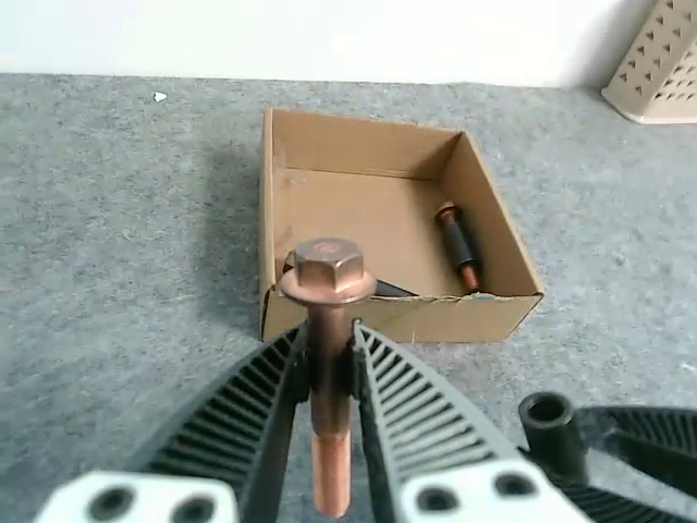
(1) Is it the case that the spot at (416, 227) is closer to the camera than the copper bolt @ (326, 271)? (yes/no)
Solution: No
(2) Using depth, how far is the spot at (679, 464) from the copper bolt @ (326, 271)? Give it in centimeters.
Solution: About 13.5 cm
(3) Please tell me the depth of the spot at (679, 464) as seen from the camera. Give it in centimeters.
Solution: About 15.6 cm
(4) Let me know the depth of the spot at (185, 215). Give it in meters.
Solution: About 0.328 m
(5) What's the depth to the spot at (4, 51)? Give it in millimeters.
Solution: About 373 mm
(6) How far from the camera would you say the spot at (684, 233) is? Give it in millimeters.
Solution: About 433 mm
